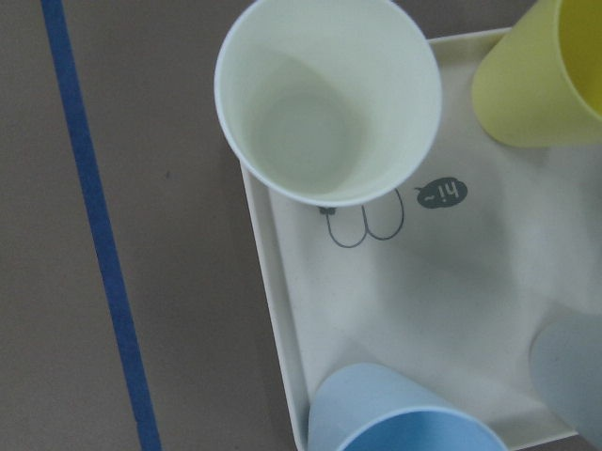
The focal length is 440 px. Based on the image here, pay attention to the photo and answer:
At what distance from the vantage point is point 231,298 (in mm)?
227

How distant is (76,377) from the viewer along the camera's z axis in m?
0.22

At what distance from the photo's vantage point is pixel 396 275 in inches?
9.24

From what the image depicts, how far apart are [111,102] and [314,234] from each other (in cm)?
12.3

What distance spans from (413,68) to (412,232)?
9.9 centimetres

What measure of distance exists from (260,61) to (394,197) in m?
0.10

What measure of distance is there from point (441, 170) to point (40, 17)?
22.1 cm

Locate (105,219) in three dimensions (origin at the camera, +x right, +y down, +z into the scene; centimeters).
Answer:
(-9.9, -0.4, 22.1)

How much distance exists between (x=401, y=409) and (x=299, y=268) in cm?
8.8

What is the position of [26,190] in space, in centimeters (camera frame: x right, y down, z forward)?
(-13.7, -1.9, 21.7)

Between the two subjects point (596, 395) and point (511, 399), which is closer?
point (596, 395)

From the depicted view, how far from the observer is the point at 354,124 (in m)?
0.22

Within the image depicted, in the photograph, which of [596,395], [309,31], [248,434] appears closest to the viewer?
[309,31]

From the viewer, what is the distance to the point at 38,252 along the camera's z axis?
0.22m

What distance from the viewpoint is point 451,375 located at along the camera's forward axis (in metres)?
0.24

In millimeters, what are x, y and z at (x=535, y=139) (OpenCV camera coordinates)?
(112, -42, 208)

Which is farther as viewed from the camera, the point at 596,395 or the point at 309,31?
the point at 596,395

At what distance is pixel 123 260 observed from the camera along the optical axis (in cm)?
22.2

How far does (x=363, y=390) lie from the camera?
0.19 metres

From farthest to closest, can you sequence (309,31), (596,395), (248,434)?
(248,434) → (596,395) → (309,31)

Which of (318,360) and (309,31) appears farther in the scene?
(318,360)

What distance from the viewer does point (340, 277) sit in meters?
0.23

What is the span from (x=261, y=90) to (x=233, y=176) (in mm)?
46
